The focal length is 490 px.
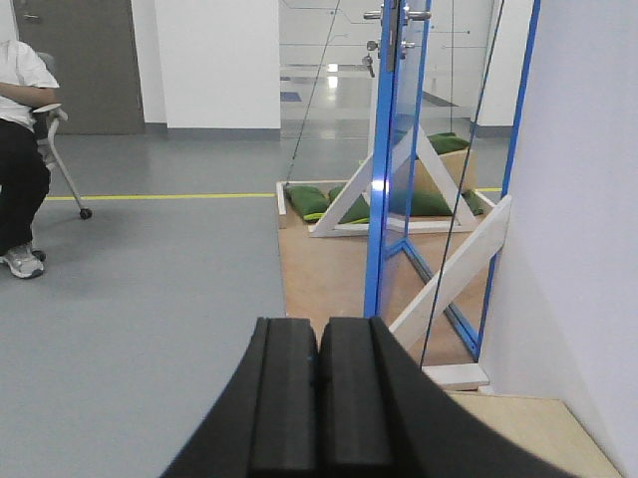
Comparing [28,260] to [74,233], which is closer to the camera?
[28,260]

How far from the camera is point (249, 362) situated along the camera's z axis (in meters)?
0.099

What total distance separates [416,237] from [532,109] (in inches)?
54.99

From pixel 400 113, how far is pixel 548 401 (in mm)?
872

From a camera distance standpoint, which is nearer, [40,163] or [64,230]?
[40,163]

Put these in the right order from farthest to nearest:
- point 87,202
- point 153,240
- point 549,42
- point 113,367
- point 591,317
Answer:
point 87,202 → point 153,240 → point 113,367 → point 549,42 → point 591,317

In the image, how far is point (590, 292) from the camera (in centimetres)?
99.5

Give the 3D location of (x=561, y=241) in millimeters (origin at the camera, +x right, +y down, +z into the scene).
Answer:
(532, 39, 1093)

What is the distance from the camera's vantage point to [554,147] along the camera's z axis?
3.661 ft

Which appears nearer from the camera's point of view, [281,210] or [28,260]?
[28,260]

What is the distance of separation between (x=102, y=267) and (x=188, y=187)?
116.5 cm

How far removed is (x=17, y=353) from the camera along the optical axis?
1.676 m

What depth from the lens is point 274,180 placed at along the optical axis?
3505 mm

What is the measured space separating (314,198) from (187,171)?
1284mm

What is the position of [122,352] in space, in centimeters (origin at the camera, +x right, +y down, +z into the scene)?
(-66.4, 43.6, 169.1)

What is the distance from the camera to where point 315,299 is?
200.4 cm

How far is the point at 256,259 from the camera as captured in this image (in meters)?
2.356

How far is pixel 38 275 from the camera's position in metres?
2.174

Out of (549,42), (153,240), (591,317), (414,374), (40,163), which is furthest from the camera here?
(153,240)

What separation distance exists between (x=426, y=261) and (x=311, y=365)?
7.417 feet

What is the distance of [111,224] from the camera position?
272.1cm

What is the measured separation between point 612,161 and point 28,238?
7.181 ft

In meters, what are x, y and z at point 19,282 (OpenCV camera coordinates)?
(-1.263, 0.249, 2.118)
